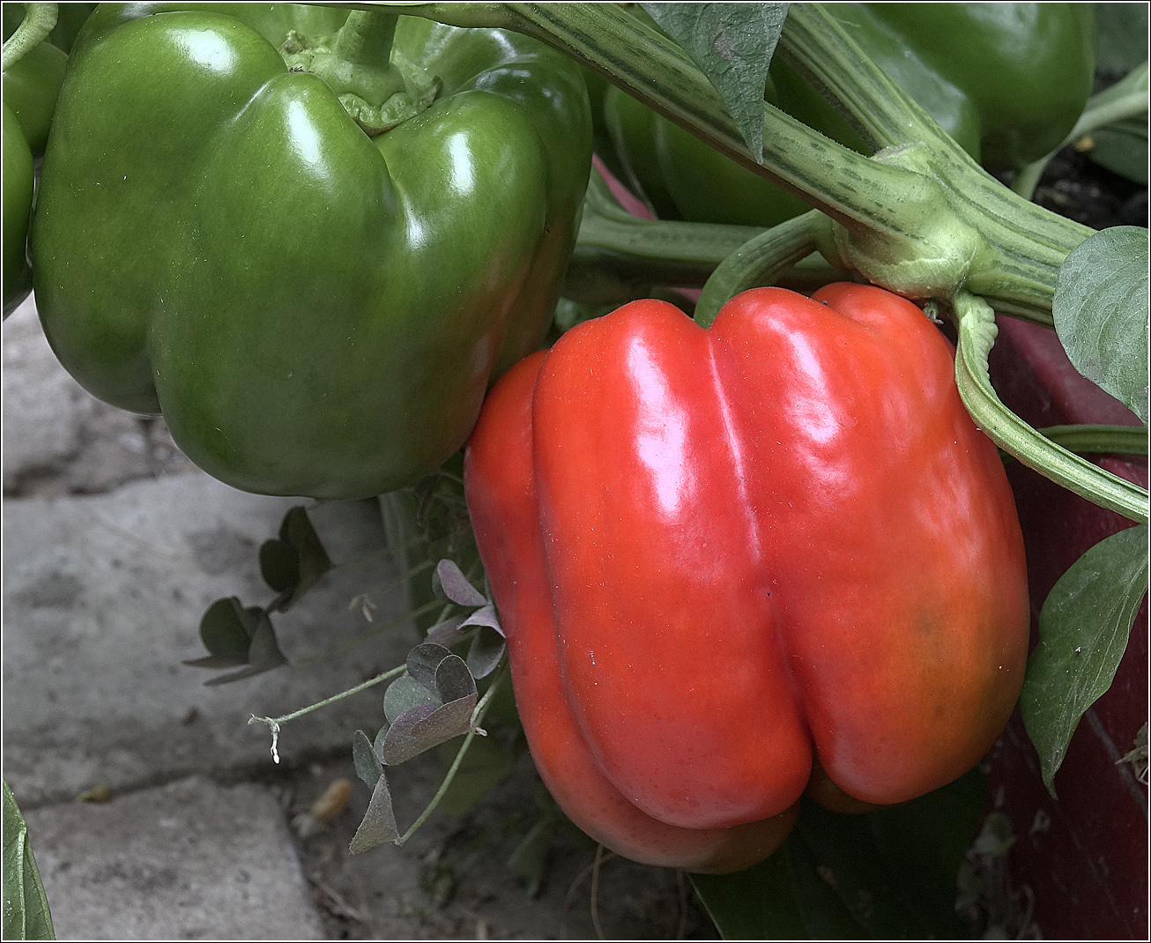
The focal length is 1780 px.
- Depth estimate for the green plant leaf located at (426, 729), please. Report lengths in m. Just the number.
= 0.294
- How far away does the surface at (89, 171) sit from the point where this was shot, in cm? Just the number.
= 29.2
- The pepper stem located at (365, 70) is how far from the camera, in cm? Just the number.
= 30.4
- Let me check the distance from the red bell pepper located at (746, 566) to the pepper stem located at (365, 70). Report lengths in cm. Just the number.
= 10.7
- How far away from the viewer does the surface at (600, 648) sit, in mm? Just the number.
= 281
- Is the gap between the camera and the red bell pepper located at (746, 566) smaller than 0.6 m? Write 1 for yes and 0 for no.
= 1
